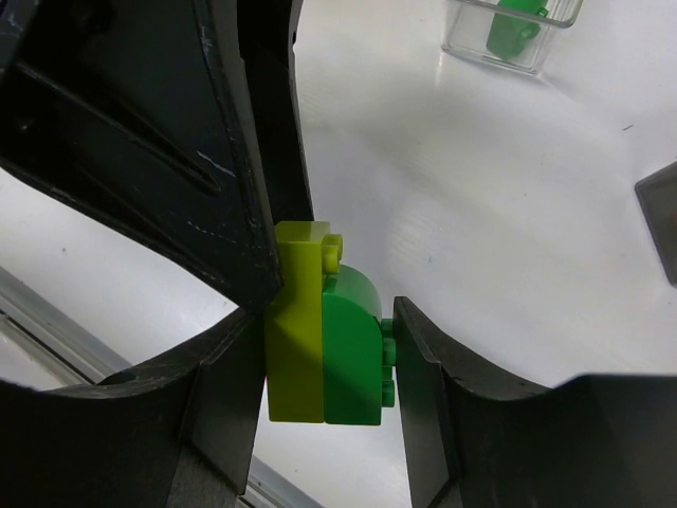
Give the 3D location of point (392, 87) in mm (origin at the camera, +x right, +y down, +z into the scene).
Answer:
(34, -124, 313)

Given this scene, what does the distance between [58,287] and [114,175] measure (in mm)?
317

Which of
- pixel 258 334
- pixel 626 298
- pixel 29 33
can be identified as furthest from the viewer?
pixel 626 298

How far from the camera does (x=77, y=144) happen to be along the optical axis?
10.2 cm

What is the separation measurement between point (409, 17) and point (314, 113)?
0.103 meters

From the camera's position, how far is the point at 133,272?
1.122ft

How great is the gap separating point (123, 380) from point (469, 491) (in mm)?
62

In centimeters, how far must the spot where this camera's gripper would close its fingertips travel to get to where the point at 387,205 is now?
17.1

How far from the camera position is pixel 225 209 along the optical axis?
112 millimetres

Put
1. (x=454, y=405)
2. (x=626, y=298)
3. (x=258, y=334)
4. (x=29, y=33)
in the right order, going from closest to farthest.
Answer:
(x=454, y=405) → (x=29, y=33) → (x=258, y=334) → (x=626, y=298)

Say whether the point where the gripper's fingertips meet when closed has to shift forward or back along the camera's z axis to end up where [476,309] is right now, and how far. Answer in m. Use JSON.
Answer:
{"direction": "forward", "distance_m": 0.142}

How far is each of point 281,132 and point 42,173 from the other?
0.263ft

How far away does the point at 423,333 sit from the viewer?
0.104m

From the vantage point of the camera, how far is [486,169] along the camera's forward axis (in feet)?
0.974

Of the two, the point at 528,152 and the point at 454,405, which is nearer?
the point at 454,405

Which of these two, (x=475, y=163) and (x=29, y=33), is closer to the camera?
(x=29, y=33)

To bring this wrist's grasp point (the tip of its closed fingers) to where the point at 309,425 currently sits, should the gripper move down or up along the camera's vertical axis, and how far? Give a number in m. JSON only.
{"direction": "down", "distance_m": 0.111}

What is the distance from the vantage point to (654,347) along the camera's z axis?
0.269 m

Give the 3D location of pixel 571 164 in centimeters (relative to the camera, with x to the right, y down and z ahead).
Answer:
(15.6, -6.0, 28.7)

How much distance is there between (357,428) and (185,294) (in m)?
0.169

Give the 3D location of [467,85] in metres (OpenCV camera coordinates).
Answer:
(0.087, -0.122, 0.303)

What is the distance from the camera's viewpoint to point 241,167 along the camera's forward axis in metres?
0.108

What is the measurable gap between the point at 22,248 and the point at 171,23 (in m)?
0.371

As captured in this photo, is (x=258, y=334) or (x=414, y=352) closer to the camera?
(x=414, y=352)

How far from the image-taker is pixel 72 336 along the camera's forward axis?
349 mm

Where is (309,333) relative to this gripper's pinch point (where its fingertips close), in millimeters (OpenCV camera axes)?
(-6, 7, -18)

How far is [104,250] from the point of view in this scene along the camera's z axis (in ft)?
1.144
